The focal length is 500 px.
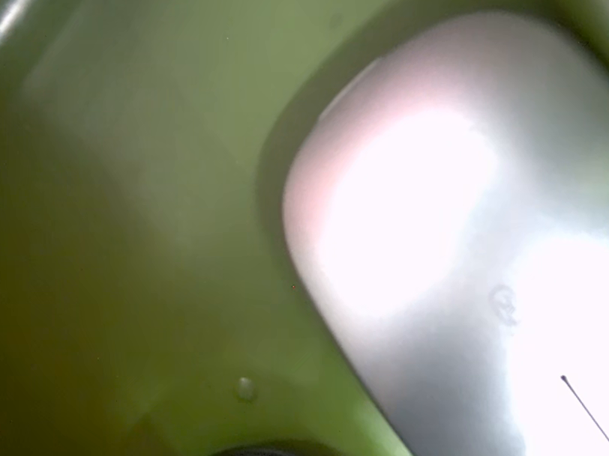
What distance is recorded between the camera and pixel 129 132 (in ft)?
0.35

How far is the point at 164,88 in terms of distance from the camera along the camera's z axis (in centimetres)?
10.4

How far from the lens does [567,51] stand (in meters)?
0.08

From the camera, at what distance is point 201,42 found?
4.00 inches

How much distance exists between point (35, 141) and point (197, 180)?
0.125 ft

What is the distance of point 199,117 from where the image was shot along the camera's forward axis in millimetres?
104

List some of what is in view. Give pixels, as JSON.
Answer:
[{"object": "silver oval plastic mouse", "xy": [548, 323]}]

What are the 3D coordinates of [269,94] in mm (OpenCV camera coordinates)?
(-7, -24, 101)

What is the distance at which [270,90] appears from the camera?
101mm

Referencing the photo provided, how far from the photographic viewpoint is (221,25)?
0.329 feet

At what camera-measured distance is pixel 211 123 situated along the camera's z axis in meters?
0.10

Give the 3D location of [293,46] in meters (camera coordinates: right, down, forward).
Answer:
(-0.002, -0.032, 0.099)
